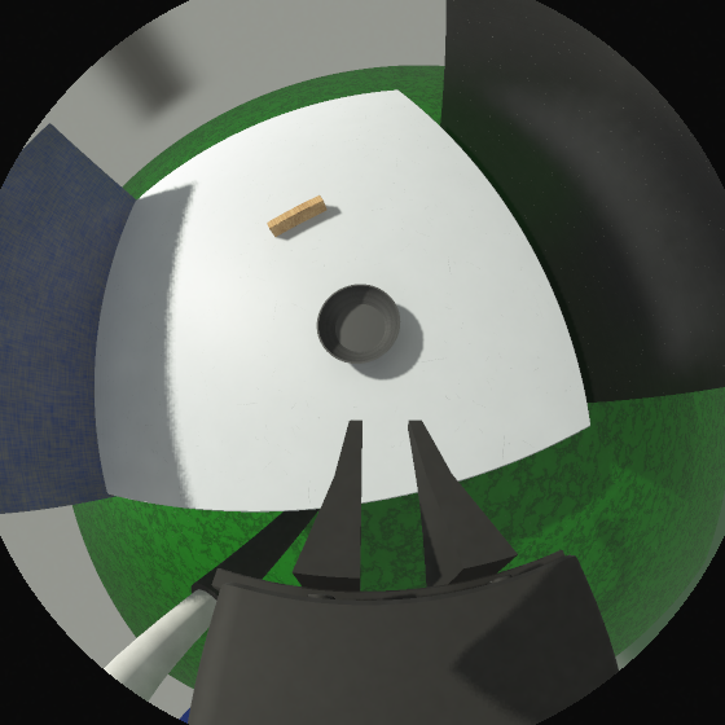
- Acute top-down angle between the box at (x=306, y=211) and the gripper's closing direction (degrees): 27 degrees
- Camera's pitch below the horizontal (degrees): 78 degrees
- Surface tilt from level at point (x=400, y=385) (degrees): 0 degrees
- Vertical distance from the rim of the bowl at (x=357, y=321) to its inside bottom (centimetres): 2.1 cm
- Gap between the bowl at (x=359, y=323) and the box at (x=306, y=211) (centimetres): 16.2 cm
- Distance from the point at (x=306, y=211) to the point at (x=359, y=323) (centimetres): 20.6 cm
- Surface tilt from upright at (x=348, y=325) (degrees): 90 degrees
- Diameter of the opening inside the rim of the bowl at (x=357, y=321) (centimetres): 9.4 cm
